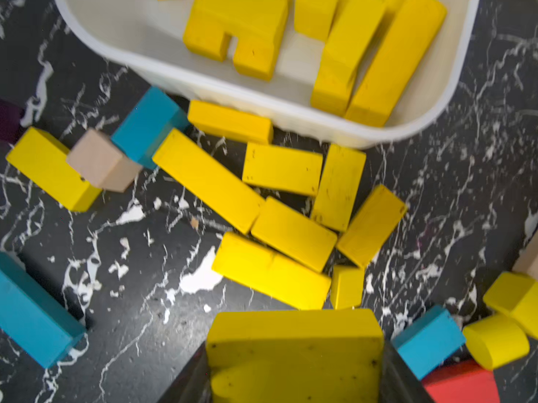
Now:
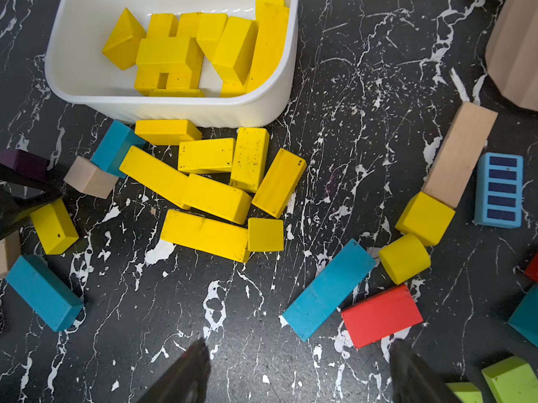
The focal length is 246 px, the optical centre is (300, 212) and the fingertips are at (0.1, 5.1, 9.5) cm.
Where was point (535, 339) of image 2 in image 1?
out of view
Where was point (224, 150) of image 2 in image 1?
[309, 170]
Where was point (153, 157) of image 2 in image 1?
[204, 153]
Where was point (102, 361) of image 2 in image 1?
out of view
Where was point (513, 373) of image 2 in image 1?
out of view
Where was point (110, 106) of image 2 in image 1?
[161, 76]
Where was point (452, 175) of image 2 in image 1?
out of view
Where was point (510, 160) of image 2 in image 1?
out of view
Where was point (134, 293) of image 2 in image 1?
[162, 325]
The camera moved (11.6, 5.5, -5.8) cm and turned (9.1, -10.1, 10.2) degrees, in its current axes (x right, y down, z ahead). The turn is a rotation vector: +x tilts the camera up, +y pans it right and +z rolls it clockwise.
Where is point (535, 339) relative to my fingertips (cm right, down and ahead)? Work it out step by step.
Match in image 1: out of view, so can't triangulate
Depth by eye: about 18.4 cm
Right of the camera: about 17.7 cm
Down from the camera: about 8.9 cm
From the fingertips = (right, down, depth) - fingertips = (17.7, 8.9, 18.4) - (0.1, 5.1, 9.5) = (17.6, 3.8, 8.9) cm
If I closed now, would that point be between the fingertips? no
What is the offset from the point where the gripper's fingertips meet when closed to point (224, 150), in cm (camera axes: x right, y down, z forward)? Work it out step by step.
Match in image 1: (309, 170)
Lens distortion: small
Without the rotation = (309, 170) rotated by (-9.1, 10.1, -10.2) degrees = (348, 204)
Disparity in x = 348 - 224 = 124 px
Pixels from centre = 348 - 300 = 48 px
Depth = (focal length * move right - pixels from centre * move ahead) / disparity = (246 * 11.6 - 48 * (-5.8)) / 124 = (2853.6 - (-278.4)) / 124 = 3132 / 124 = 25.3 cm
Right of the camera: about -7.8 cm
Down from the camera: about -5.9 cm
From the fingertips = (right, down, depth) - fingertips = (-7.8, -5.9, 25.3) - (0.1, 5.1, 9.5) = (-7.9, -11.0, 15.8) cm
If I closed now, would that point be between the fingertips? no
